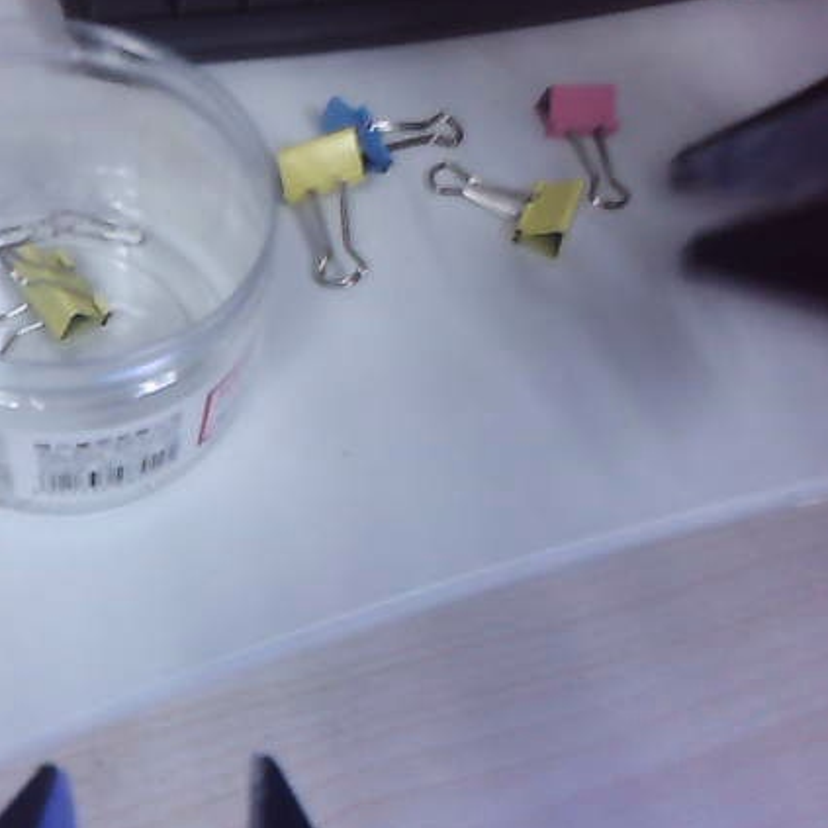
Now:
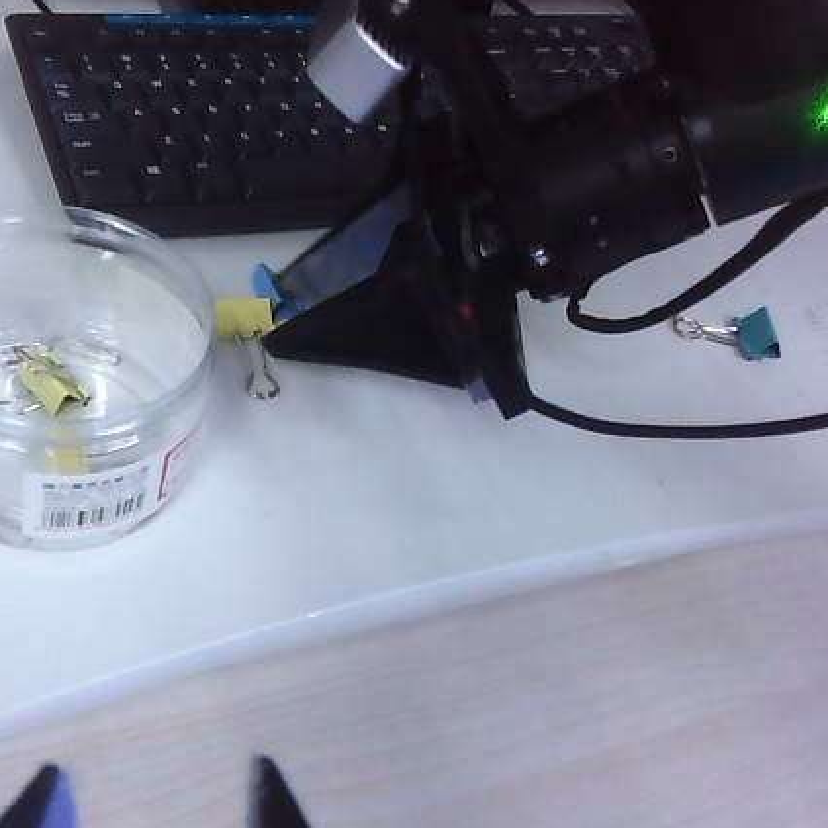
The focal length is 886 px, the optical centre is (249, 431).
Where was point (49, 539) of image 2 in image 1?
[53, 503]
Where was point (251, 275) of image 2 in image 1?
[326, 109]
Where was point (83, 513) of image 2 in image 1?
[95, 474]
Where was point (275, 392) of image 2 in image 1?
[358, 274]
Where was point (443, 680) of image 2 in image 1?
[564, 643]
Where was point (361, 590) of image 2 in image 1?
[473, 557]
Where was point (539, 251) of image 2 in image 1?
moved
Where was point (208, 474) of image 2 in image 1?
[267, 398]
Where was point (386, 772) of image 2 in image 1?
[493, 763]
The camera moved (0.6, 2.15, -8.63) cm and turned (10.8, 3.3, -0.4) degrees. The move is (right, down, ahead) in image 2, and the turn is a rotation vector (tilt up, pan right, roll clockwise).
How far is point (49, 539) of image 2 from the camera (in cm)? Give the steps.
Match in image 1: (53, 503)
Lens distortion: small
With the camera's turn undone = (53, 503) rotated by (-10.8, -3.3, 0.4) degrees = (-10, 677)
Parallax in y = 677 - 539 = 138 px
Pixels from centre = 677 - 431 = 246 px
Depth = (focal length * move down - pixels from centre * move ahead) / parallax = (886 * 2.15 - 246 * (-8.63)) / 138 = (1904.9 - (-2122.98)) / 138 = 4027.88 / 138 = 29.2 cm
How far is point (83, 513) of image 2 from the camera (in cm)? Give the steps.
Match in image 1: (95, 474)
Lens distortion: small
With the camera's turn undone = (95, 474) rotated by (-10.8, -3.3, 0.4) degrees = (36, 645)
Parallax in y = 645 - 513 = 132 px
Pixels from centre = 645 - 431 = 214 px
Depth = (focal length * move down - pixels from centre * move ahead) / parallax = (886 * 2.15 - 214 * (-8.63)) / 132 = (1904.9 - (-1846.82)) / 132 = 3751.72 / 132 = 28.4 cm
